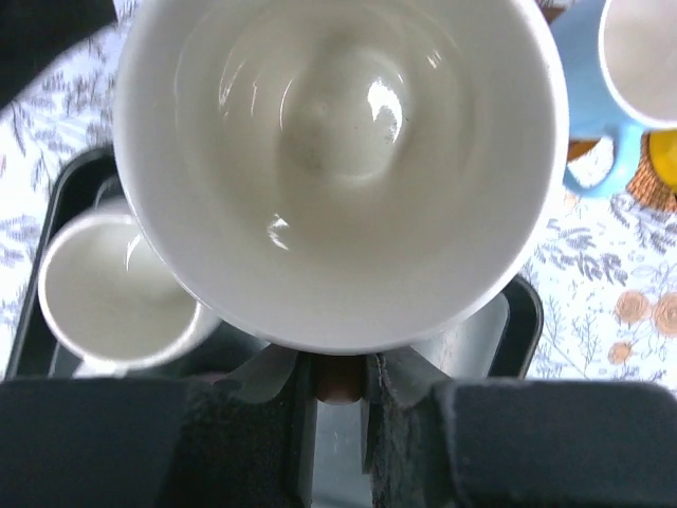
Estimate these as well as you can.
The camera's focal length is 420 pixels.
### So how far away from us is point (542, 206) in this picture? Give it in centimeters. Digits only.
8.3

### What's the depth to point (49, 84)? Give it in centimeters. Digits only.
26.4

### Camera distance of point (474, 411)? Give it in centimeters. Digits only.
3.2

